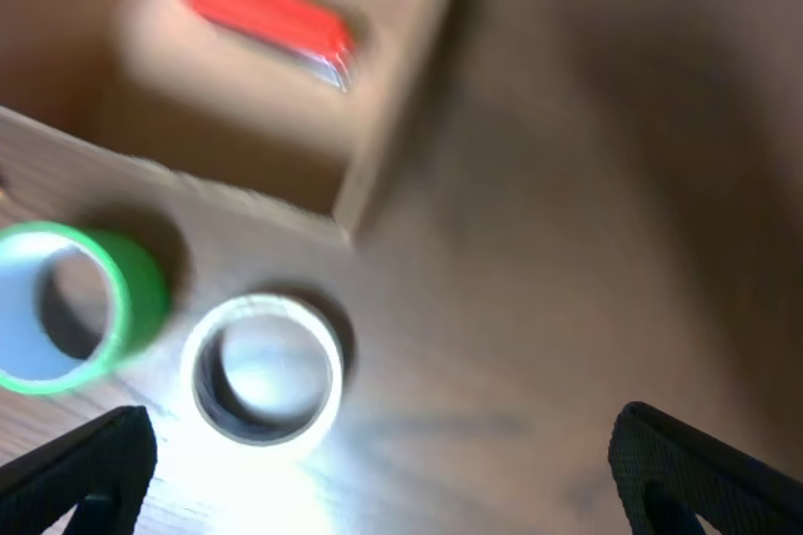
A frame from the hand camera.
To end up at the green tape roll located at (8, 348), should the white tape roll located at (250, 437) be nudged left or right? left
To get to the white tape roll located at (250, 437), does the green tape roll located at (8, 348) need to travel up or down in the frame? down
